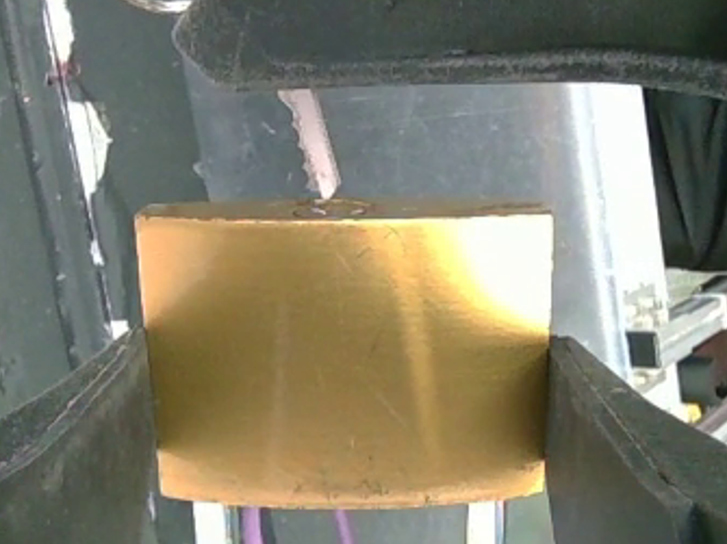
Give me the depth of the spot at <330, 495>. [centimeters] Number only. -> 13.7
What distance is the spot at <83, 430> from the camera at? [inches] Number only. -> 4.0
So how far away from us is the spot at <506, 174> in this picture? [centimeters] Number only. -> 59.0
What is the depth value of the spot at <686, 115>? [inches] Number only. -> 36.8
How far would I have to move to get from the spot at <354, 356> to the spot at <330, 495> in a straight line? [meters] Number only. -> 0.023
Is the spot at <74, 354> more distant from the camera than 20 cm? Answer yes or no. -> yes
